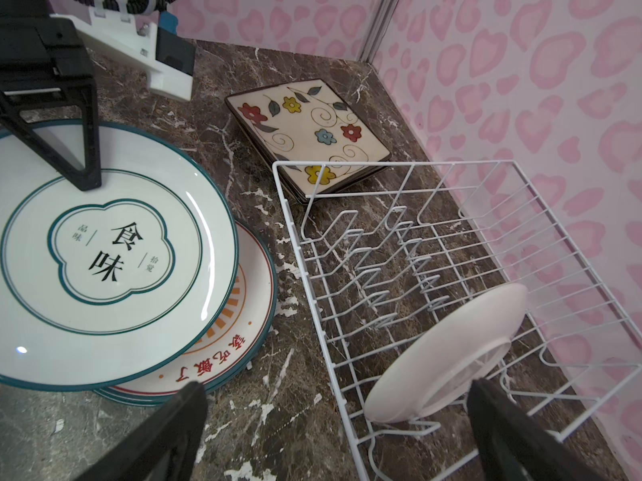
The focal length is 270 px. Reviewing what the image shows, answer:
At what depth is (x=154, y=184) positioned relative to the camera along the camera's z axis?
0.860 ft

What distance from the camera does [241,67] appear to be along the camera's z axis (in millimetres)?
542

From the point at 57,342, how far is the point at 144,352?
56mm

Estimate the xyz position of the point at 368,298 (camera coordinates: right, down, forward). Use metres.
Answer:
(0.069, 0.077, 0.379)

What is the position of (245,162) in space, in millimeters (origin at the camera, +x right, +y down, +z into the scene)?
(-118, -115, 434)

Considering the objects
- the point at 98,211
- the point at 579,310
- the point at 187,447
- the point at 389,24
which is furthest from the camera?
the point at 389,24

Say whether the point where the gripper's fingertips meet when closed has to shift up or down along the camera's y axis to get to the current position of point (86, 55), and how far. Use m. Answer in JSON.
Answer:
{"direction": "up", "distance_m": 0.166}

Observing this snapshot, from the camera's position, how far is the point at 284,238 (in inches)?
15.36

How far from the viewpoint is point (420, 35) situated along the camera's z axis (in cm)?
60.4

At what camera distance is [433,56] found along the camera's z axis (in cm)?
58.2

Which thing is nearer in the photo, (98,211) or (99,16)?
(99,16)

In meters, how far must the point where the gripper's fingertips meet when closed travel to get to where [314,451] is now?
0.24

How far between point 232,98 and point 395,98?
448 millimetres

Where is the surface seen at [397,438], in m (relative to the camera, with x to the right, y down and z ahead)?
(0.090, 0.216, 0.309)

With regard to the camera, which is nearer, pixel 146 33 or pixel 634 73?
pixel 146 33

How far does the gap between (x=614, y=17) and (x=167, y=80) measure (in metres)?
0.56

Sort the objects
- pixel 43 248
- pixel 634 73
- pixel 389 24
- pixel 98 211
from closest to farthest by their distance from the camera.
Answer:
pixel 43 248
pixel 98 211
pixel 634 73
pixel 389 24

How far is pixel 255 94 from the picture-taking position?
45.2cm

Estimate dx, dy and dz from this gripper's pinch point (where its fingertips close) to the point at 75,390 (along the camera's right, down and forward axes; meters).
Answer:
(-0.186, 0.052, 0.112)

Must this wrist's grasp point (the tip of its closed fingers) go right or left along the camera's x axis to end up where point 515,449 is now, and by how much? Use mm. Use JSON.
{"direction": "right", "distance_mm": 46}

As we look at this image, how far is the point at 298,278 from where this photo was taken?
36.7cm

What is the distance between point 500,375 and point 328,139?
0.44 m

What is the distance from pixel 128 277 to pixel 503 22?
657 mm

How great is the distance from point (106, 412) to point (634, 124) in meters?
0.69

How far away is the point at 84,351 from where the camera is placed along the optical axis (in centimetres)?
21.8

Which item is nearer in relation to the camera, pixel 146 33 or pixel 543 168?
pixel 146 33

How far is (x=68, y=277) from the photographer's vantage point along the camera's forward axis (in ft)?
0.74
